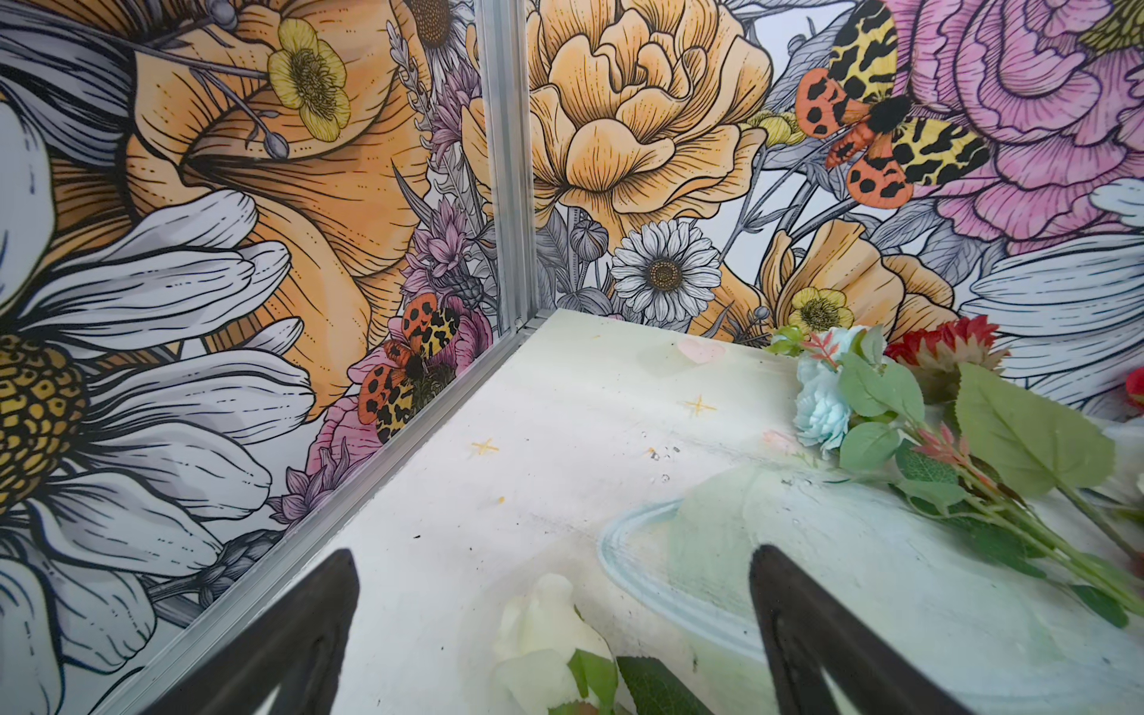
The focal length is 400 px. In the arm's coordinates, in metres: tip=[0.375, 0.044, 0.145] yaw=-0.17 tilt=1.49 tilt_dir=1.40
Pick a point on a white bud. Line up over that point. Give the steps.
White bud: pixel (545, 631)
Going straight down, the gripper lands: below the picture
Error right in the picture: about -0.009 m
Error up in the picture: about 0.034 m
Picture right, in the arm's axes = (cos(yaw), sin(yaw)) = (cos(-0.17), sin(-0.17)) = (0.986, -0.169)
Picture up, in the arm's axes = (-sin(yaw), cos(yaw)) = (0.169, 0.986)
Move = error right * picture right + error up * picture up = -0.009 * (0.986, -0.169) + 0.034 * (0.169, 0.986) = (-0.003, 0.035) m
Target = tip + move = (0.375, 0.044) + (-0.003, 0.035) = (0.372, 0.079) m
Distance to move = sqrt((-0.003)^2 + 0.035^2) = 0.035 m
Lined up already (within 0.02 m)? 0.035 >= 0.02, so no
